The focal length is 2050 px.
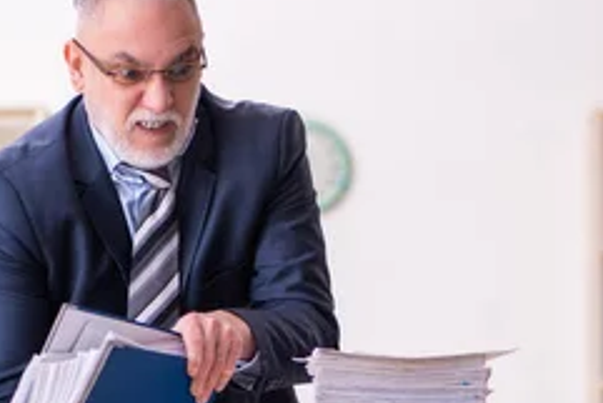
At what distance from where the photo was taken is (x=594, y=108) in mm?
5913

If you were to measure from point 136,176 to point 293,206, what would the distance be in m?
0.23

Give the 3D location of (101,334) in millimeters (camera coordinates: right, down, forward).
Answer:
(-225, 149, 2304)

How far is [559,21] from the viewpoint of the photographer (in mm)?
6065

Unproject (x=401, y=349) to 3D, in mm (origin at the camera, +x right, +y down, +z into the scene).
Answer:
(292, 430, 5958)

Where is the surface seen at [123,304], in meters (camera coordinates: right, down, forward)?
(-0.23, 0.13, 2.69)

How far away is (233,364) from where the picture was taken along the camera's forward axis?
2369 millimetres

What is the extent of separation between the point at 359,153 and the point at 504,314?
2.07 ft

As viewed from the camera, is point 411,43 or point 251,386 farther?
point 411,43

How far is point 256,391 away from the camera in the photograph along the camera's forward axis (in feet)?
8.33

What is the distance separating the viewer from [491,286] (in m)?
5.97

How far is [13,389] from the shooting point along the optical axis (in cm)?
260

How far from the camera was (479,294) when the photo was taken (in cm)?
597

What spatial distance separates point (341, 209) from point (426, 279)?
1.06 ft

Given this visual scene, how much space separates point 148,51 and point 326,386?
50 centimetres

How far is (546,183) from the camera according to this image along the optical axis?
600cm

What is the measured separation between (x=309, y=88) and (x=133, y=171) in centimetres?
334

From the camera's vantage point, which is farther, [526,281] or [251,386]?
[526,281]

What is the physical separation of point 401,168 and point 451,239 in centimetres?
25

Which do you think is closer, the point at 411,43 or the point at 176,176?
the point at 176,176

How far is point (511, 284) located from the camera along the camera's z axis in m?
5.98
